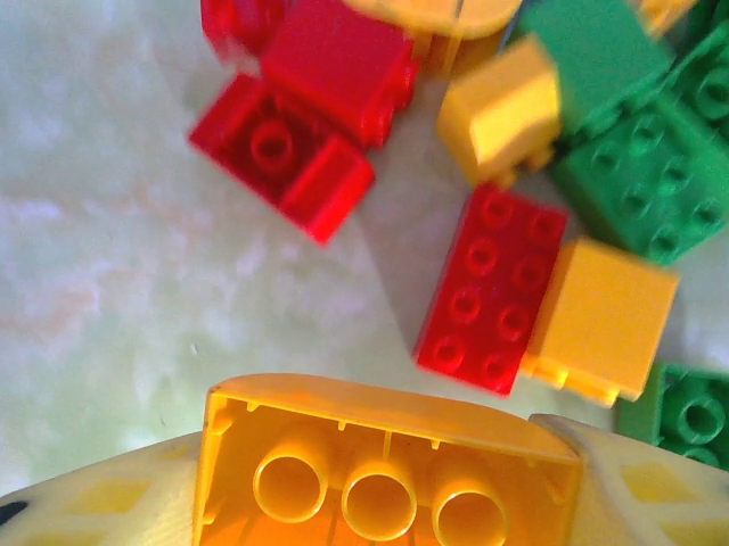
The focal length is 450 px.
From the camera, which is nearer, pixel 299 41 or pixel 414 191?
pixel 299 41

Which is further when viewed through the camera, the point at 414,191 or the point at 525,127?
the point at 414,191

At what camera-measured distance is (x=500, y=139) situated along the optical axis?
141mm

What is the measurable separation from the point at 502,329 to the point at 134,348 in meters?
0.13

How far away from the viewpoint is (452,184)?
0.540 feet

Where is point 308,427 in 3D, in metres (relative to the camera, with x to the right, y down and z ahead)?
(-0.011, 0.027, 0.079)

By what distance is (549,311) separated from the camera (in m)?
0.13

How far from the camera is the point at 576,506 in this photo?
7.1cm

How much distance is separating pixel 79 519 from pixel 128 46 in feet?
0.56

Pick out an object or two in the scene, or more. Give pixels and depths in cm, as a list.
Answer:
- yellow-orange brick (387, 449): 7.6 cm

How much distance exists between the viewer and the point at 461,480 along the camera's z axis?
0.242 ft

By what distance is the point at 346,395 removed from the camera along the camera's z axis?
0.08 metres

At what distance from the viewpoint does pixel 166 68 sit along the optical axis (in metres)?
0.17

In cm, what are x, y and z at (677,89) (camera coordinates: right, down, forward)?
(10.2, -6.1, 14.4)

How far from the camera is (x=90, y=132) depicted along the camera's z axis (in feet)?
0.55

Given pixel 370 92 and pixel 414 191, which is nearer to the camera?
pixel 370 92

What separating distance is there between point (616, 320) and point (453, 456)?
8.0 centimetres

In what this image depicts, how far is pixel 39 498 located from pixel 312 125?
0.387ft
